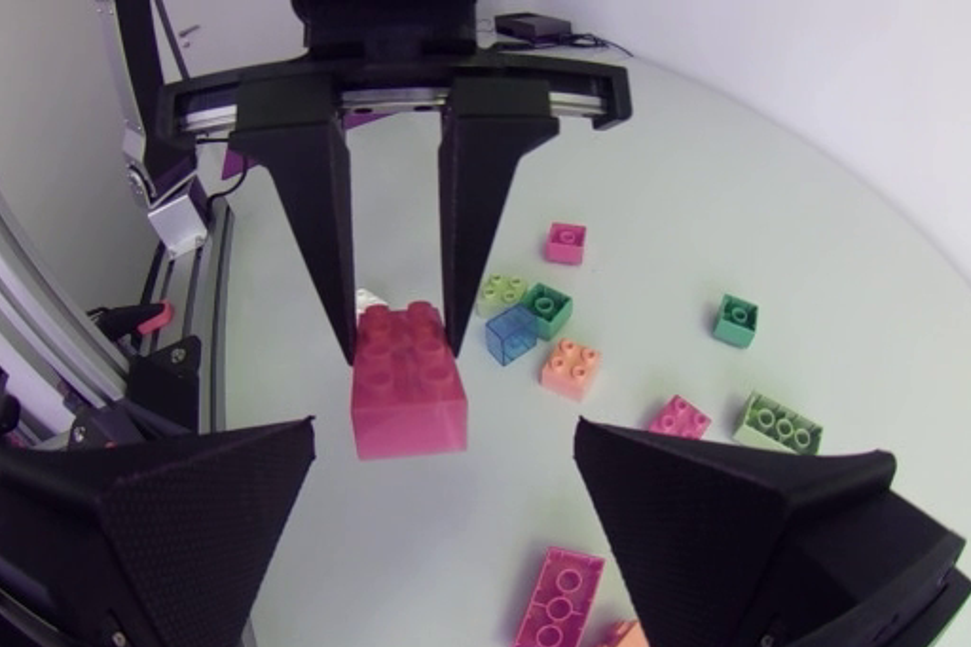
**To pick up the orange brick at x=573, y=363, how wide is it across, in meters?**
0.033 meters

**What depth does the camera see the green brick at x=772, y=427 at, in meters?**
0.217 meters

**What is the distance between the camera and the orange brick at x=573, y=363, in meters?**
0.278 meters

